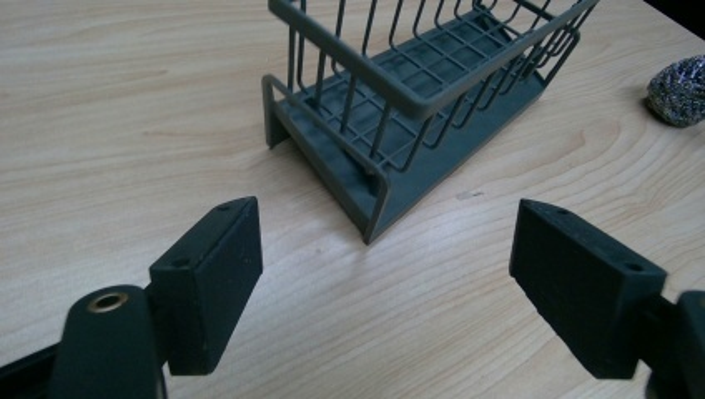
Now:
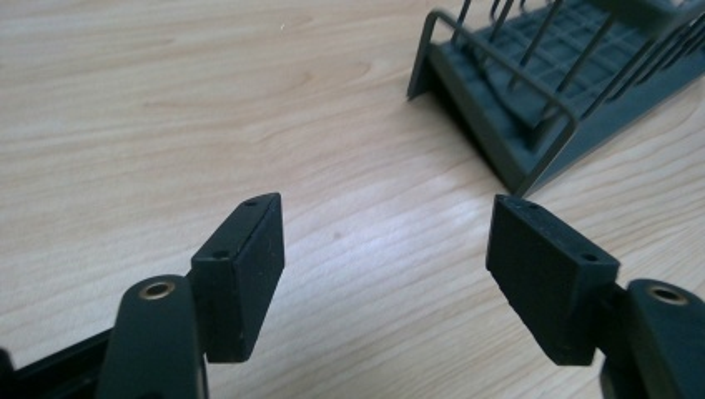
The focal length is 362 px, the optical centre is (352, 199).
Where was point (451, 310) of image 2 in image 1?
[412, 312]
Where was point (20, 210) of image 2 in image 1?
[38, 232]
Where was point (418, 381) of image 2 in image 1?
[384, 370]
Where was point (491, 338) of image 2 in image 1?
[443, 334]
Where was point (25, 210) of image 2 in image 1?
[43, 231]
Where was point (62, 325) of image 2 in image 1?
hidden
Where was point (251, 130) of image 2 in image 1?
[242, 158]
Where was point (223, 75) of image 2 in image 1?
[215, 106]
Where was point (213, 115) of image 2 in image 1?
[207, 144]
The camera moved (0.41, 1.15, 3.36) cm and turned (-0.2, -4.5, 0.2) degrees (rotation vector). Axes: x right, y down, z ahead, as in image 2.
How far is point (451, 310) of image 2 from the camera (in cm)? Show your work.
Match in image 1: (412, 312)
Lens distortion: small
Without the rotation = (412, 312) rotated by (0.2, 4.5, -0.2) degrees = (442, 312)
Shift in x = 442 − 451 = -9 px, too small to triangulate
Depth by eye ≈ 15.9 cm
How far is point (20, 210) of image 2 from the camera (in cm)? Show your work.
Match in image 1: (38, 232)
Lens distortion: small
Without the rotation = (38, 232) rotated by (0.2, 4.5, -0.2) degrees = (85, 230)
Shift in x = 85 − 20 = 65 px
Pixels from centre = 85 − 352 = -267 px
Depth = (focal length × move right − pixels from centre × move ahead) ÷ shift = (362 × 0.41 − (-267) × 3.36) ÷ 65 = (148.42 − (-897.12)) ÷ 65 = 1045.54 ÷ 65 = 16.1 cm
